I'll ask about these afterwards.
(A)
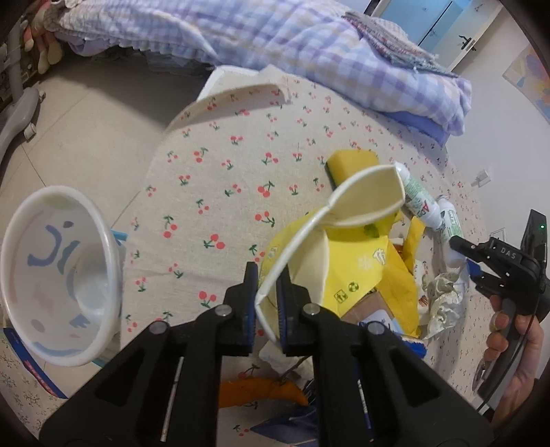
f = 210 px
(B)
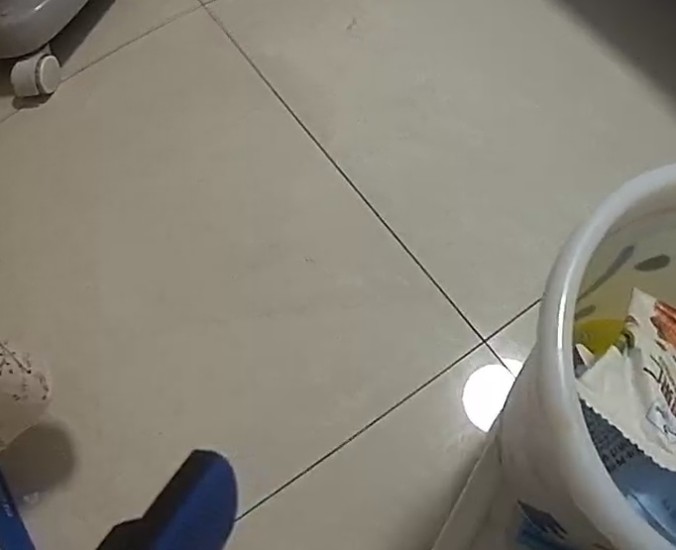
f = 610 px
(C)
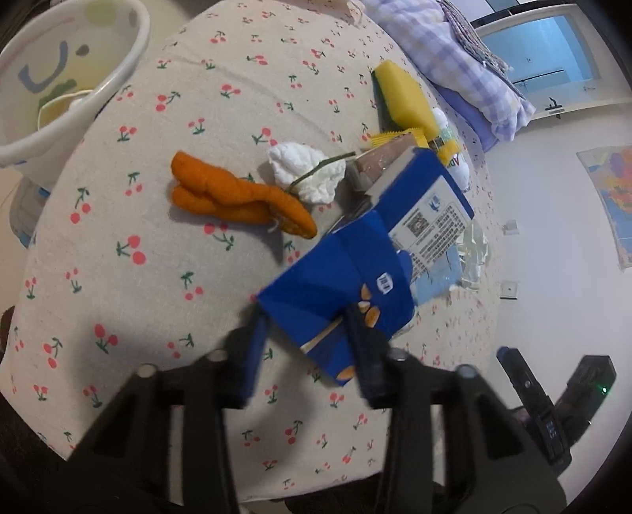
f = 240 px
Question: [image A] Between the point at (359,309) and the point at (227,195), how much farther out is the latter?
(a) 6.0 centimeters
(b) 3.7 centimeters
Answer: a

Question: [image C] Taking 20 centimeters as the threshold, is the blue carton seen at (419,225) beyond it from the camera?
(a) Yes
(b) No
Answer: b

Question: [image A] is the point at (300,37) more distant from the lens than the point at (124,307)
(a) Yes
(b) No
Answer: a

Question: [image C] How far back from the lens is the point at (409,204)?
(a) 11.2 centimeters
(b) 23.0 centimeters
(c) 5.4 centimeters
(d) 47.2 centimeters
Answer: a

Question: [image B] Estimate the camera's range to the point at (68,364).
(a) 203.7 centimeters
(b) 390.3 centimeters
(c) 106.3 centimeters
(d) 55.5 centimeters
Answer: d

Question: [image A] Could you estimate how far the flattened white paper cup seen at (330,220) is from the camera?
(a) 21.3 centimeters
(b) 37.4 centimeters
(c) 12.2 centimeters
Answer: c

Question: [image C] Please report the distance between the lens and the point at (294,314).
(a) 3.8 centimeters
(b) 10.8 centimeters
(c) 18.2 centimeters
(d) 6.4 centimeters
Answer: b

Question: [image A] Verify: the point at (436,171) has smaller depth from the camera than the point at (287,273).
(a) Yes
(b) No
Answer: b

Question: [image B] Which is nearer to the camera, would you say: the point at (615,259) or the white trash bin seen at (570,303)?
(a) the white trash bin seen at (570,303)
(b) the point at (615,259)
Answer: a

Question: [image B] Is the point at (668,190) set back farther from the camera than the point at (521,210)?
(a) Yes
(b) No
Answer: b

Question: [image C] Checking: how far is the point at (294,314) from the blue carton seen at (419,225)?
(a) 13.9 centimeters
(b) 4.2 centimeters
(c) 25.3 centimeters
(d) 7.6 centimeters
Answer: d

